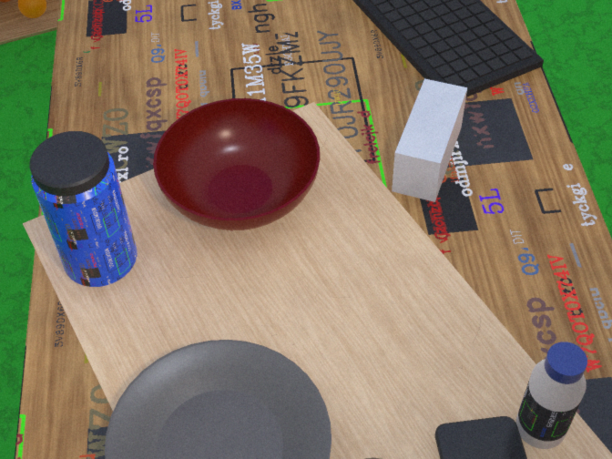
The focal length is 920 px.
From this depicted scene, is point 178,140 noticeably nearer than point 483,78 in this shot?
Yes

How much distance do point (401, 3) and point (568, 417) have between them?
59.1cm

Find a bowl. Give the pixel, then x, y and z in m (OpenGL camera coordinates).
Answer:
[237,163], at (-0.075, 0.072, -0.995)

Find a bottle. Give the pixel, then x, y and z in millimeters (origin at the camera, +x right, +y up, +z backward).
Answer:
(553, 396), at (193, -130, -723)

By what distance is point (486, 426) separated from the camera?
792 millimetres

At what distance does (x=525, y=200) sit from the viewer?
3.148 ft

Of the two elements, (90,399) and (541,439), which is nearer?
(541,439)

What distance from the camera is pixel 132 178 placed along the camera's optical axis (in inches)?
38.99

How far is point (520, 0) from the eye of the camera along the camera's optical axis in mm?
2640

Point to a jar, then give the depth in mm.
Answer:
[84, 208], 804 mm

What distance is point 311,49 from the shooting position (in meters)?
1.116

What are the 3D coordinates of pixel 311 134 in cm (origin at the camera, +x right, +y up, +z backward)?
(0.5, 9.9, -95.2)

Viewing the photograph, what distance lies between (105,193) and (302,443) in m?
0.278

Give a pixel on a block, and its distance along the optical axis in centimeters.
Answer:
(428, 139), 93.5 centimeters

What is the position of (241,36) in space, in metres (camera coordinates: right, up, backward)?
(-0.079, 0.238, -1.134)

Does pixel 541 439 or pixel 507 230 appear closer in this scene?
pixel 541 439

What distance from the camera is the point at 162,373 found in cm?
81.8

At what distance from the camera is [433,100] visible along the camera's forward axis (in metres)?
0.970

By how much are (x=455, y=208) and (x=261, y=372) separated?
279 mm

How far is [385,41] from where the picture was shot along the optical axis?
112.2 centimetres

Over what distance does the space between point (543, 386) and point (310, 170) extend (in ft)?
1.122
